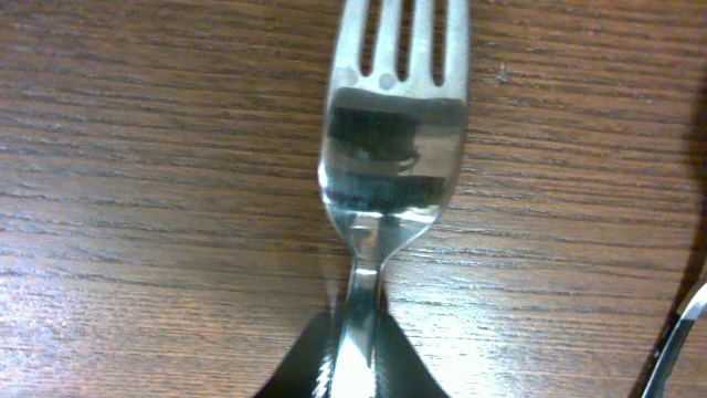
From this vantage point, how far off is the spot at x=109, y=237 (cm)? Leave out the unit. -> 8.8
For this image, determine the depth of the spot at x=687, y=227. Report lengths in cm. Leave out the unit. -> 9.0
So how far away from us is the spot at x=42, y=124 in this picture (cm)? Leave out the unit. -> 8.0
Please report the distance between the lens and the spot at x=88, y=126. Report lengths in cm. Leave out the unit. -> 8.0
